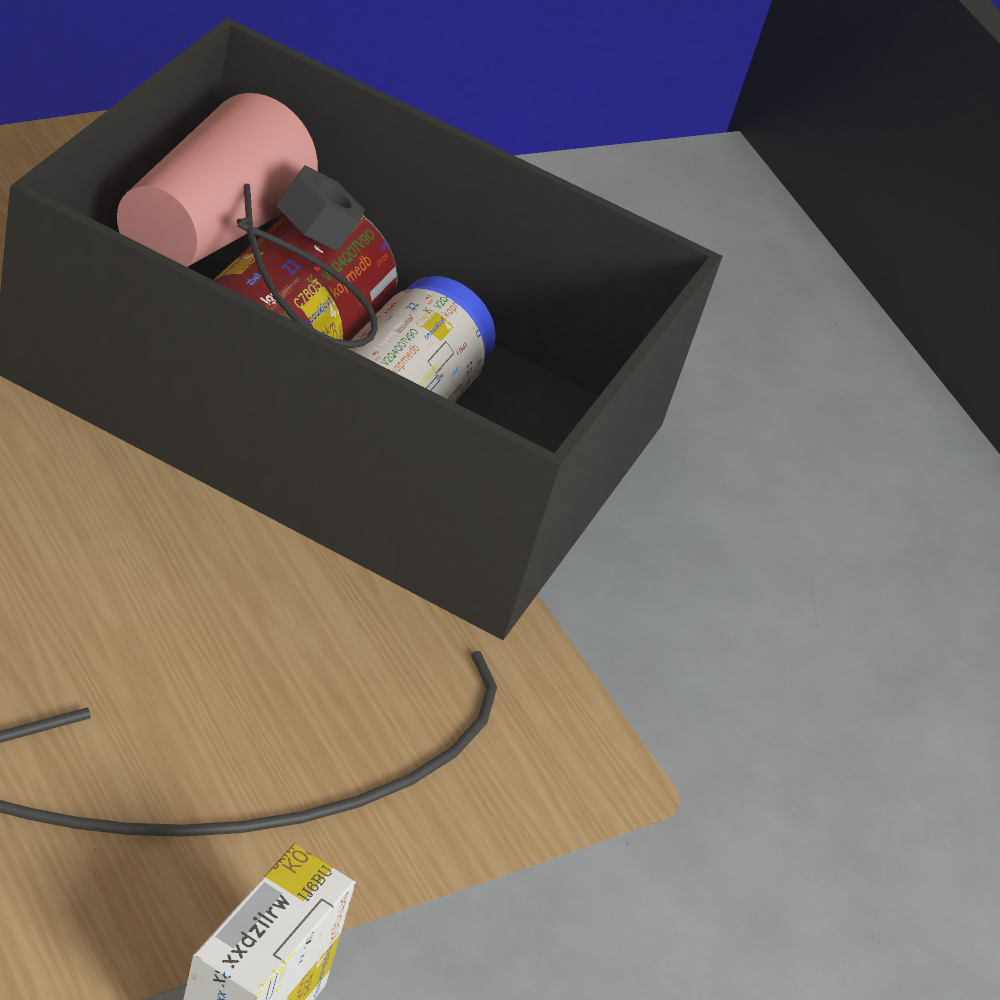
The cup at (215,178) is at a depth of 119.7 cm.
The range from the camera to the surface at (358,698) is 111.0 cm.
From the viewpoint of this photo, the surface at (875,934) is 107.7 cm away.
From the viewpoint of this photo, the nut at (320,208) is 119.3 cm away.
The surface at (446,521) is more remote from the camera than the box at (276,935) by 21.4 cm.
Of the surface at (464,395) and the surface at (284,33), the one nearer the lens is the surface at (464,395).
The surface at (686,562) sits 122.6 cm from the camera.
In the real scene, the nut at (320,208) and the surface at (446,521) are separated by 18.2 cm, point to point.
